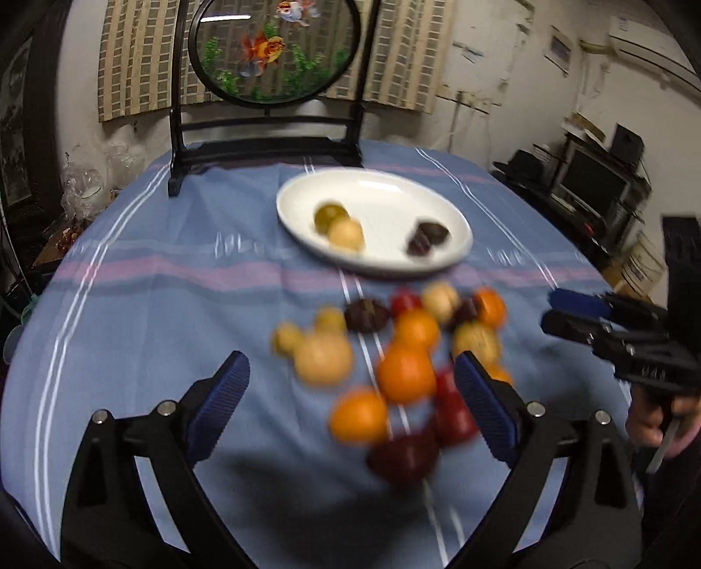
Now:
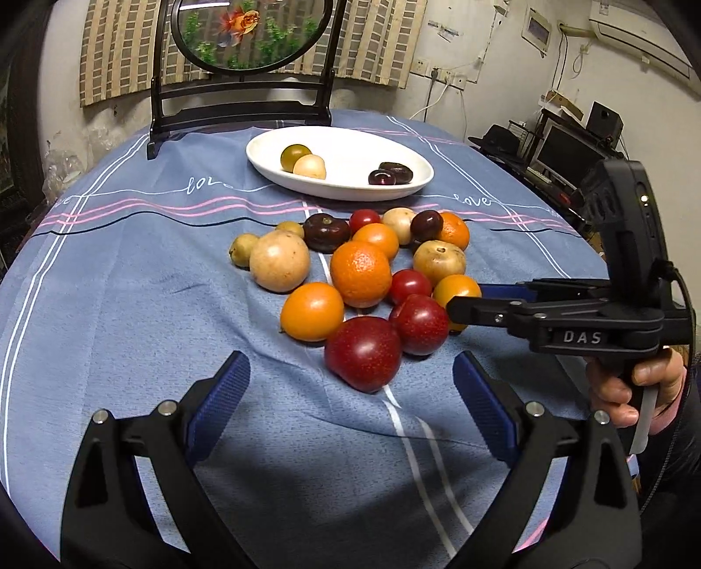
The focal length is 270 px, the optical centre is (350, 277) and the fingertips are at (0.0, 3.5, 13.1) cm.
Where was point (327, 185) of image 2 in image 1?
[366, 259]
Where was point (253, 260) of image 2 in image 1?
[298, 361]
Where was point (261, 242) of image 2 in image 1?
[306, 344]
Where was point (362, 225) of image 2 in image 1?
[404, 312]
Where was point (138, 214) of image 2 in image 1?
[163, 279]
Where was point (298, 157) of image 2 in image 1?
[333, 218]
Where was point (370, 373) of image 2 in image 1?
[412, 479]
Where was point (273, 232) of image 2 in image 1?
[315, 327]
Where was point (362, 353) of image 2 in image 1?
[406, 465]
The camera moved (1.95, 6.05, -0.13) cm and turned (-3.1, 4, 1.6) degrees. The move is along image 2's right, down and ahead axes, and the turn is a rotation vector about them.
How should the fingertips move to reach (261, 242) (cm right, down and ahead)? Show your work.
In image 1: (306, 344)
Lens distortion: small
Corrected for the turn = (306, 344) rotated by (3.1, -4, -1.6) degrees = (289, 331)
Parallax in y = 331 - 242 = 89 px
Pixels from centre = 331 - 277 = 54 px
Depth = (focal length × move down - pixels from centre × move ahead) / parallax = (270 × 6.05 - 54 × (-0.13)) / 89 = (1633.5 - (-7.02)) / 89 = 1640.52 / 89 = 18.4 cm
Right of the camera ≈ -6.3 cm
Down from the camera ≈ -2.5 cm
Offset = (right, down, depth) - fingertips = (-6.3, -2.5, 18.4) - (0.0, 3.5, 13.1) = (-6.3, -6.0, 5.3) cm
Between the fingers? no
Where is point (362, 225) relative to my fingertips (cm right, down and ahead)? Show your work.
In image 1: (404, 312)
Lens distortion: small
Corrected for the turn = (404, 312) rotated by (3.1, -4, -1.6) degrees = (385, 296)
Parallax in y = 296 - 225 = 71 px
Pixels from centre = 296 - 277 = 19 px
Depth = (focal length × move down - pixels from centre × move ahead) / parallax = (270 × 6.05 - 19 × (-0.13)) / 71 = (1633.5 - (-2.47)) / 71 = 1635.97 / 71 = 23.0 cm
Right of the camera = (x - centre x) × depth / focal length = (362 - 350) × 23.0 / 270 = 1.0 cm
Down from the camera = (y - centre y) × depth / focal length = (225 - 277) × 23.0 / 270 = -4.4 cm
Offset = (right, down, depth) - fingertips = (1.0, -4.4, 23.0) - (0.0, 3.5, 13.1) = (1.0, -7.9, 9.9) cm
Between the fingers? no
